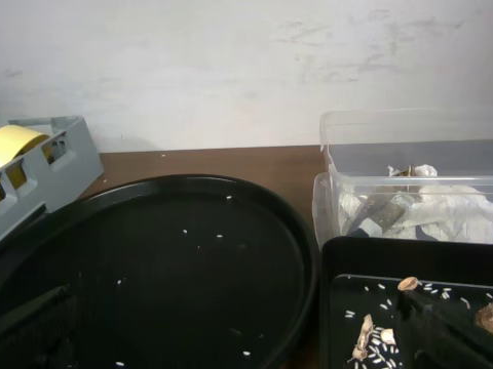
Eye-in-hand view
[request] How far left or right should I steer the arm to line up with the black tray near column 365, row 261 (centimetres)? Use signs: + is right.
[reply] +12.4
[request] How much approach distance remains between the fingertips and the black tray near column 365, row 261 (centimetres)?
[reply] 18.5
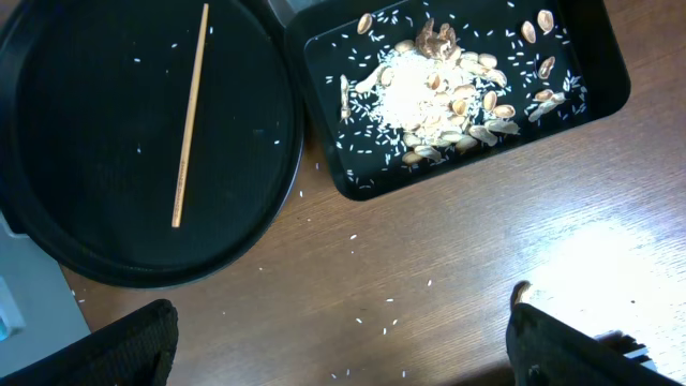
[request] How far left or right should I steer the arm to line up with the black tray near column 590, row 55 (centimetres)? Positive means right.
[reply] +23.0
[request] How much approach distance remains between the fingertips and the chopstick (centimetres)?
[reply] 30.8
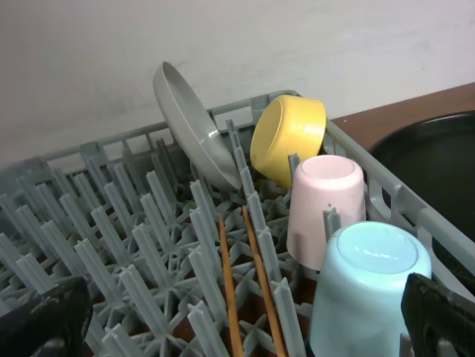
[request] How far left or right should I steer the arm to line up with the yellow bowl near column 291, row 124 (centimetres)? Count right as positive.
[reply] +4.7
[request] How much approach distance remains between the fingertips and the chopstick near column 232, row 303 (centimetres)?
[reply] 13.0
